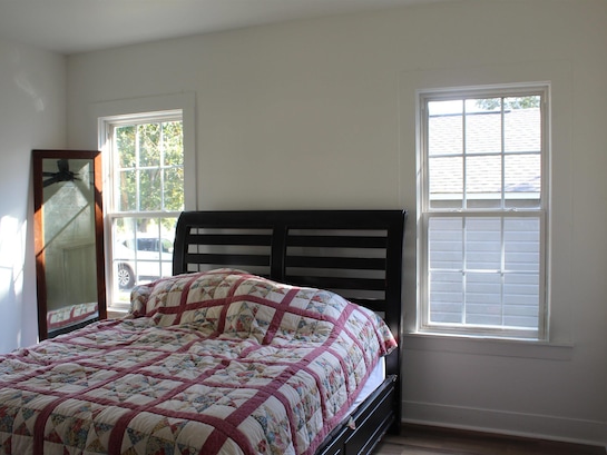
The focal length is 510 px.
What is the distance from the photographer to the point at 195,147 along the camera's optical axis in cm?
382

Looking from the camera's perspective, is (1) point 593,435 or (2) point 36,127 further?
(2) point 36,127

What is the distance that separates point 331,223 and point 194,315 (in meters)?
1.05

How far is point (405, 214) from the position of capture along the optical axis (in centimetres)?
325

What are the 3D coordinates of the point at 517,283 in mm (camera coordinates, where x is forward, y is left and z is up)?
(3147, -1327, -346)

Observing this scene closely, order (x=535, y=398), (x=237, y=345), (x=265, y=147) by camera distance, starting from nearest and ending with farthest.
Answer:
(x=237, y=345) → (x=535, y=398) → (x=265, y=147)

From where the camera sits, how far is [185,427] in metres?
1.60

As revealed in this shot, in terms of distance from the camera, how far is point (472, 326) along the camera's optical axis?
3.24 metres

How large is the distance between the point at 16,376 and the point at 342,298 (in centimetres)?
170

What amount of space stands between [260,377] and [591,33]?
266 centimetres

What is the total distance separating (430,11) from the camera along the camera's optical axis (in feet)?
10.5

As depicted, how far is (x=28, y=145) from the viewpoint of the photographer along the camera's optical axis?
156 inches

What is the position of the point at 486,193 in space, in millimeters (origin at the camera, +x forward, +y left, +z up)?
(3221, -1161, 219)

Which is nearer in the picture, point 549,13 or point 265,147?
point 549,13

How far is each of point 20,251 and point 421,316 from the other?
9.96 ft

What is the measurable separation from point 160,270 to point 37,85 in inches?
70.2

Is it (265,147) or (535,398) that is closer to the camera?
(535,398)

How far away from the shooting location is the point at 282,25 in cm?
356

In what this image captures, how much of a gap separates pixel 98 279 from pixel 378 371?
8.04 feet

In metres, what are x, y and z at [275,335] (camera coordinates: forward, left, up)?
(2.69, 0.15, -0.57)

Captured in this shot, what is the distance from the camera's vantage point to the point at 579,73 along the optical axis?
9.66 ft

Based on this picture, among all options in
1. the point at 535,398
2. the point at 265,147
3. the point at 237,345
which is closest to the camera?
the point at 237,345

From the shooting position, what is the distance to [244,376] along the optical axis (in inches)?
82.5
